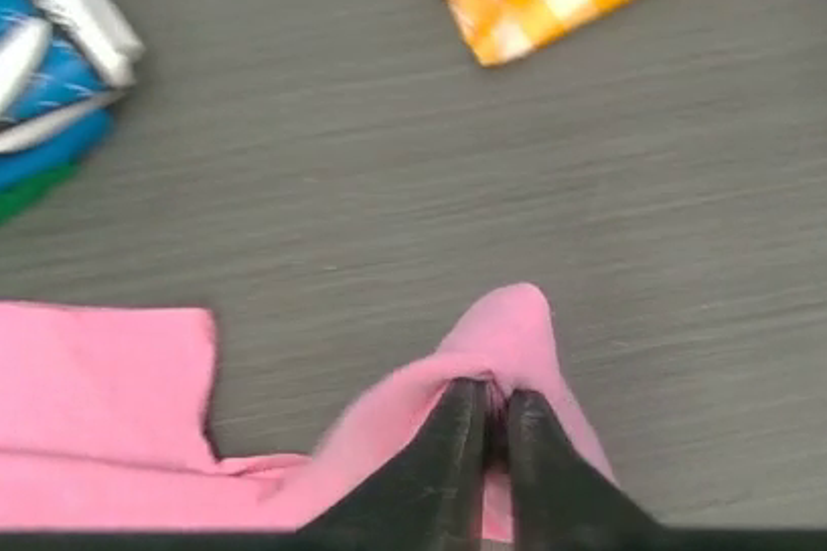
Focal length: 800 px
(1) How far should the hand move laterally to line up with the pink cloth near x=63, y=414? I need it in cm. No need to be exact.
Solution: 27 cm left
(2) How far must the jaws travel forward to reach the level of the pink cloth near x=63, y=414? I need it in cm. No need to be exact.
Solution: approx. 18 cm
